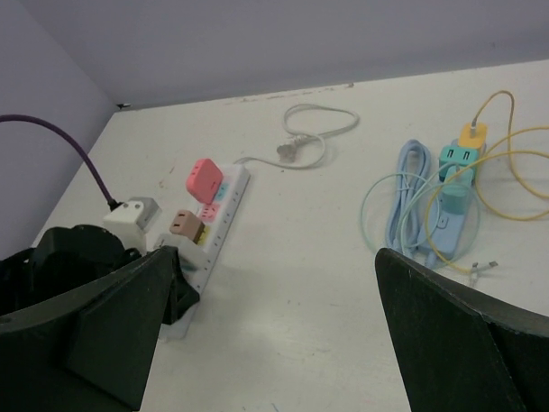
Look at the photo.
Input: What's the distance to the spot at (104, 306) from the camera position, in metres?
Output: About 0.09 m.
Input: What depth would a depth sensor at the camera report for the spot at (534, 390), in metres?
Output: About 0.06 m.
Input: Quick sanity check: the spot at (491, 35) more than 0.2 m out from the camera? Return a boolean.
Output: True
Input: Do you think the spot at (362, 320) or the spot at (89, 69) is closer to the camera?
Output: The spot at (362, 320).
